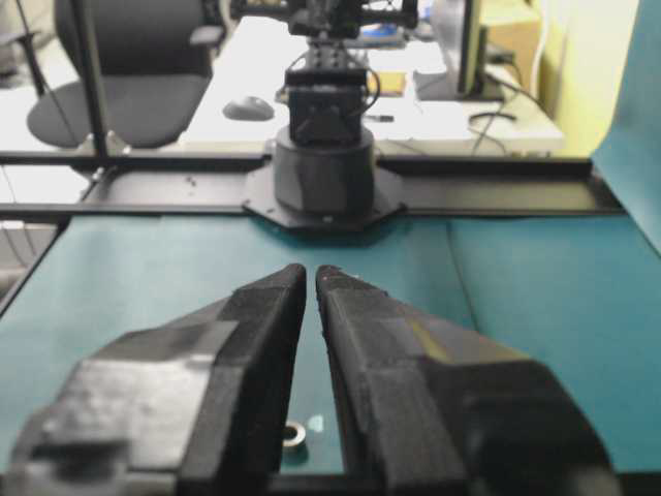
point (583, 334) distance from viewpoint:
62.1 cm
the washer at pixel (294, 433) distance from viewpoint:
50.3 cm
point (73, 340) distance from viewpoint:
62.0 cm
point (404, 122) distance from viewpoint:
112.7 cm
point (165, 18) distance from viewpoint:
186.8 cm
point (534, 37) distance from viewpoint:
178.9 cm
